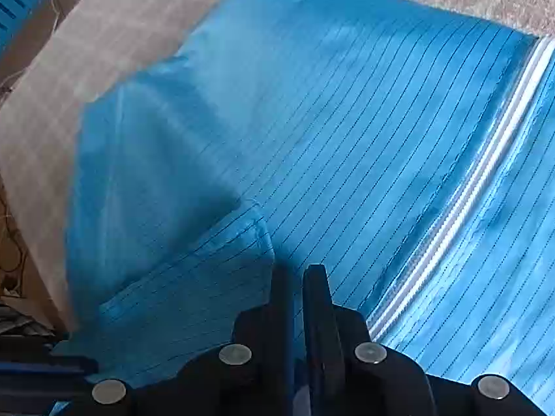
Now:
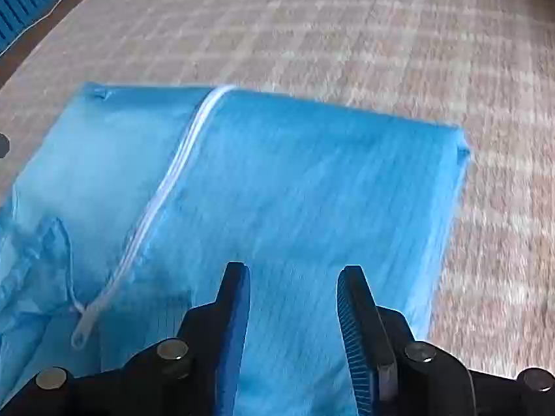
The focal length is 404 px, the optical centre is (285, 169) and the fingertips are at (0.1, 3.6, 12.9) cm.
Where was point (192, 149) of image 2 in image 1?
[512, 138]
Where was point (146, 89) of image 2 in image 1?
out of view
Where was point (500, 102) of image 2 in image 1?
out of view
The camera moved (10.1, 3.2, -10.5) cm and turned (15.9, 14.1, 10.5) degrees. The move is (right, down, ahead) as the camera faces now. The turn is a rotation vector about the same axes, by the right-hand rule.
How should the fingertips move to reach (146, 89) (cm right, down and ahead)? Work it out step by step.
Same point in image 1: out of view, so can't triangulate
Estimated depth ~ 30.7 cm
Right of the camera ~ -11.2 cm
Down from the camera ~ -6.5 cm
From the fingertips = (right, down, depth) - fingertips = (-11.2, -6.5, 30.7) - (0.1, 3.6, 12.9) = (-11.3, -10.1, 17.8) cm
Between the fingers? no
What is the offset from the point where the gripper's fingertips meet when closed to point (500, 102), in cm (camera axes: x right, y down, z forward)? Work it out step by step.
Same point in image 1: out of view, so can't triangulate
Estimated depth ~ 24.8 cm
Right of the camera ~ 14.8 cm
Down from the camera ~ -4.6 cm
From the fingertips = (right, down, depth) - fingertips = (14.8, -4.6, 24.8) - (0.1, 3.6, 12.9) = (14.7, -8.2, 11.9) cm
Between the fingers? no
